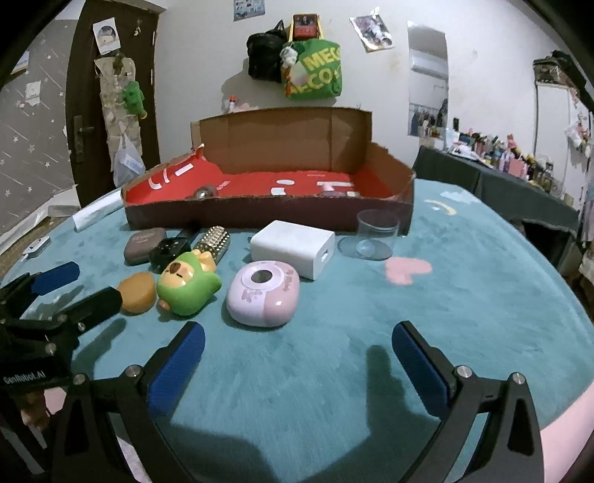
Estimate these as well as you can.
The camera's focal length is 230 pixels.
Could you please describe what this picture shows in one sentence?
Black gripper jaws with blue pads reach over a blue-covered surface holding several small objects and an open cardboard box, in a room with a door, a mirror and a cluttered table.

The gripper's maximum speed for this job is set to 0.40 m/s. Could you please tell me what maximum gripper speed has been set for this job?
The maximum gripper speed is set to 0.40 m/s.

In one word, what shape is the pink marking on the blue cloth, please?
Heart

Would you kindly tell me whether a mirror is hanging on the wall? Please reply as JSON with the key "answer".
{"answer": "yes"}

Find the distance between the point at [247, 185] and the camera. Measure in cm.
38.1

